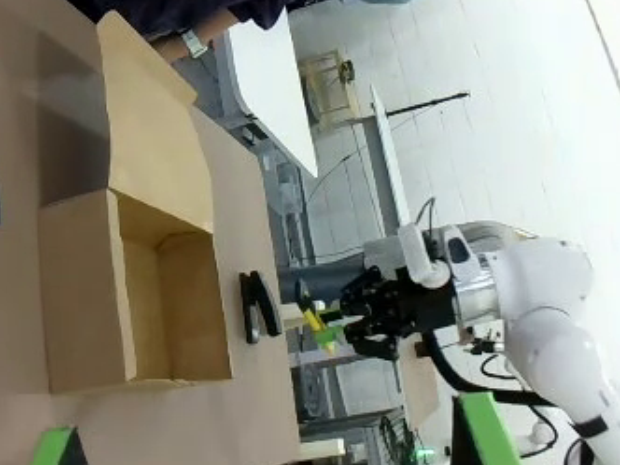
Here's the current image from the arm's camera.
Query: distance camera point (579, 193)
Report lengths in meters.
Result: It's about 4.166 meters away.
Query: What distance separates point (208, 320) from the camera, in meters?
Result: 0.810 meters.
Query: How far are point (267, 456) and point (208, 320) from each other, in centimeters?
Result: Around 36.6 centimeters, point to point.
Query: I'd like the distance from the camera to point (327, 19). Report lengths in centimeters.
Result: Roughly 505.7 centimeters.
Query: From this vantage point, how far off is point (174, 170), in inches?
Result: 29.6 inches, roughly.
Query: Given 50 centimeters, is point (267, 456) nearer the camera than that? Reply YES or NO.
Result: NO
